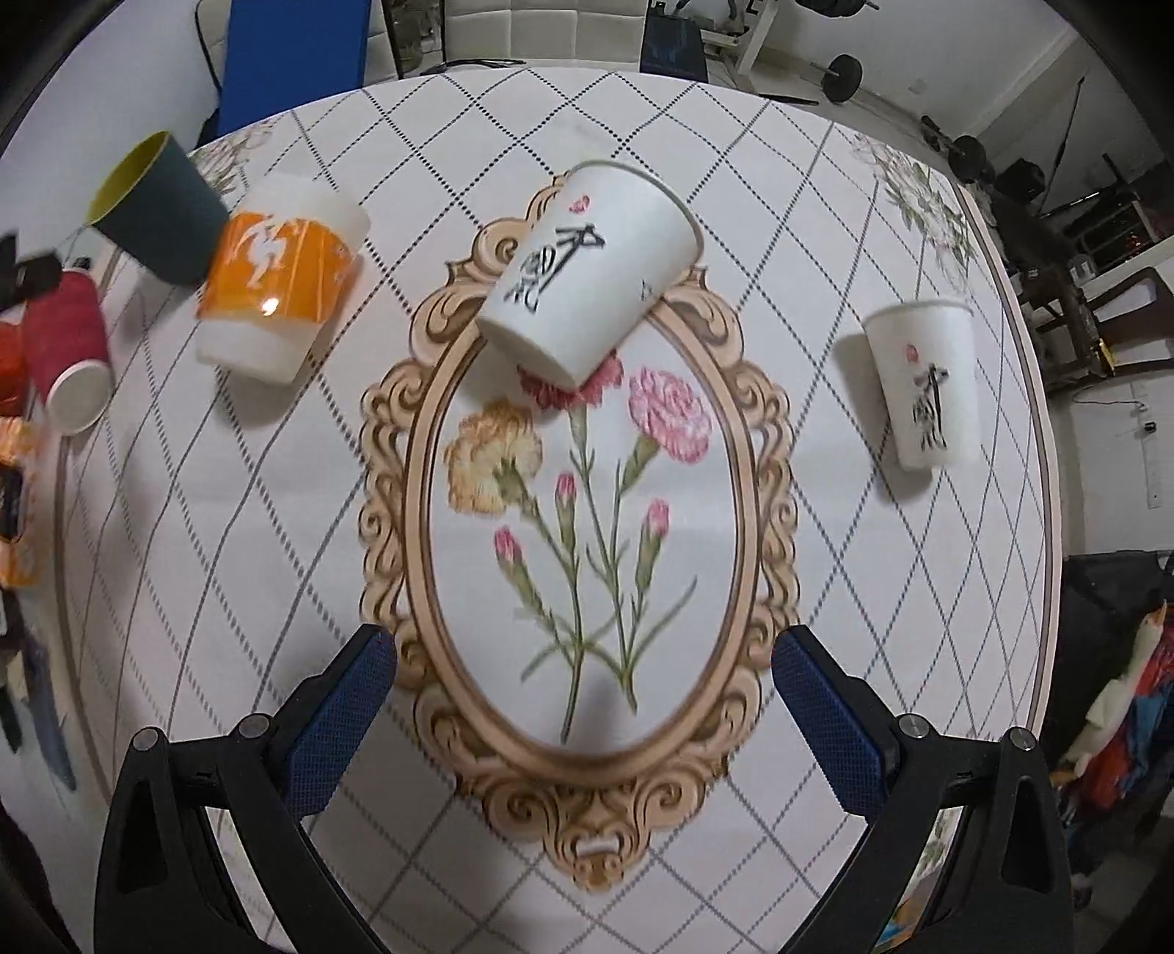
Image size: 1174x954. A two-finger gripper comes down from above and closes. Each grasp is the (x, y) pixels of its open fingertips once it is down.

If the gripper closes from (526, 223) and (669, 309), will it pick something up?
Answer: Yes

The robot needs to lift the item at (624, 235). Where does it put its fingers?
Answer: [[506, 241], [667, 330]]

